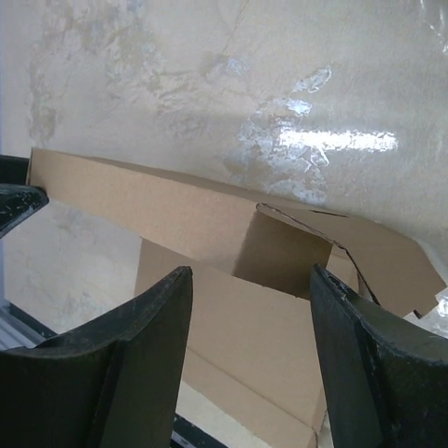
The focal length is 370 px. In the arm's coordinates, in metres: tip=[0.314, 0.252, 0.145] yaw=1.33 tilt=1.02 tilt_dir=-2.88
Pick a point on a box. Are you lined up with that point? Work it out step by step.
Box: at (250, 245)
Spot straight below the gripper: (249, 273)
Error right in the picture ≈ 0.008 m
Error up in the picture ≈ 0.012 m
Picture right, in the arm's axes = (cos(yaw), sin(yaw)) = (cos(1.33), sin(1.33)) = (0.238, 0.971)
Picture up, in the arm's axes = (-sin(yaw), cos(yaw)) = (-0.971, 0.238)
Move = error right × picture right + error up × picture up = 0.008 × (0.238, 0.971) + 0.012 × (-0.971, 0.238) = (-0.010, 0.011) m
New position = tip + move = (0.314, 0.252) + (-0.010, 0.011) = (0.304, 0.263) m
Length of the move = √((-0.010)² + 0.011²) = 0.015 m
Lined up (within 0.02 m)? 0.015 < 0.02, so yes
